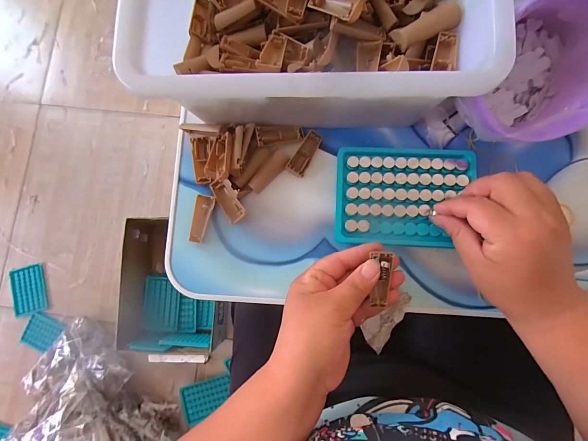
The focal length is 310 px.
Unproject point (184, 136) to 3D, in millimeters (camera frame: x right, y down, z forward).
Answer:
(-121, -93, 338)

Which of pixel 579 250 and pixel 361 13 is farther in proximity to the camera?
pixel 579 250

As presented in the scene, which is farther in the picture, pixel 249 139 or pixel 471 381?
pixel 471 381

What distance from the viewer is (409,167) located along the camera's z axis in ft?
0.985

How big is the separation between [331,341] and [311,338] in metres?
0.016

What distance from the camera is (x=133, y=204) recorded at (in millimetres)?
913

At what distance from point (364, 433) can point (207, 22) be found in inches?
15.90

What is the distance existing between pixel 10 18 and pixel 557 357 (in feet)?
5.459

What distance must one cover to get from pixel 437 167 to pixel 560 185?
0.451ft

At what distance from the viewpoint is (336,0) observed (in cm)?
26.9

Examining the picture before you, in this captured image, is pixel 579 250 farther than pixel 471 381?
No

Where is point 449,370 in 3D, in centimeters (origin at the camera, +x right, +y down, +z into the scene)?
(18.5, 17.8, 36.3)

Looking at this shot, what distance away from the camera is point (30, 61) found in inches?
40.76

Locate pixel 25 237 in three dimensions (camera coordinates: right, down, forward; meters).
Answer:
(-0.808, 0.050, 0.921)

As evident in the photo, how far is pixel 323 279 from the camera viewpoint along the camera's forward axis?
0.267 meters

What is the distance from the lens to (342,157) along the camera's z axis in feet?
1.013

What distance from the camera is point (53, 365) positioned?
79.0 centimetres

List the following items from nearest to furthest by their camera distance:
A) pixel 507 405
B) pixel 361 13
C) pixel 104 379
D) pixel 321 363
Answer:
1. pixel 321 363
2. pixel 361 13
3. pixel 507 405
4. pixel 104 379

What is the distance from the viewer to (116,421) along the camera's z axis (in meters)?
0.686

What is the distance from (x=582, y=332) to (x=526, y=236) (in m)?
0.085

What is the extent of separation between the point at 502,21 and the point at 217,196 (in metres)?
0.276

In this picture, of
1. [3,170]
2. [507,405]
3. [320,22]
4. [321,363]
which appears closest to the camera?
[321,363]

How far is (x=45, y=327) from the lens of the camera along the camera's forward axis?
88.9 centimetres
